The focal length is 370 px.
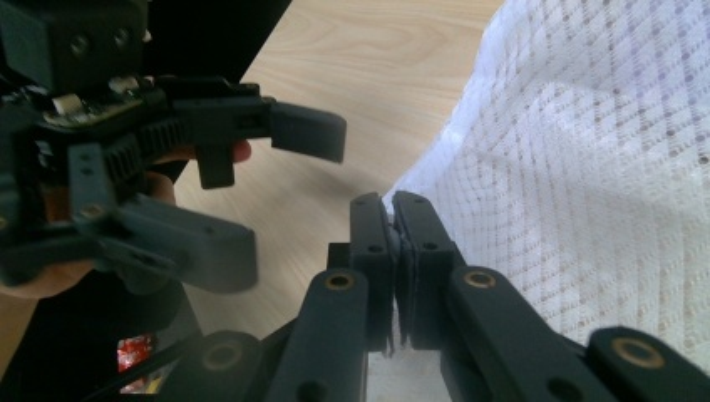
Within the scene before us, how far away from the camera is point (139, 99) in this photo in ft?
0.53

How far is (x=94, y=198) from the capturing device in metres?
0.11

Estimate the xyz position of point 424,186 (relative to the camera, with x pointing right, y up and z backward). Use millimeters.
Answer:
(34, 7, -179)

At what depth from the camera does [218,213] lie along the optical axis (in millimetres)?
319

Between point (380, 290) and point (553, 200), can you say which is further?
point (553, 200)

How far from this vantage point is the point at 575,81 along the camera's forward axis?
14.2 cm

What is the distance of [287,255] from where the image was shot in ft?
0.79

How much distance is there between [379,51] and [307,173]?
0.332ft

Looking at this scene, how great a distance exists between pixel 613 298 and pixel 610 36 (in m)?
0.10

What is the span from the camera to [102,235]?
0.355 ft

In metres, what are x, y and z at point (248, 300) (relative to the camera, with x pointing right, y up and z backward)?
(-0.073, -0.069, -0.249)

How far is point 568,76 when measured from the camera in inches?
5.63

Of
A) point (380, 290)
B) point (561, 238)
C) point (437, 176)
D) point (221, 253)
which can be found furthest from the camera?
point (437, 176)

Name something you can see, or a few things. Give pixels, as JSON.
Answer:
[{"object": "mesh", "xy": [603, 168]}]

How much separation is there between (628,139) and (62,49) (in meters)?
0.21

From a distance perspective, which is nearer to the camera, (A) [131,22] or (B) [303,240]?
(A) [131,22]

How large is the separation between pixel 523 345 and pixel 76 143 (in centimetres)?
16.3

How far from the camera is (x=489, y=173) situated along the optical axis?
165 mm
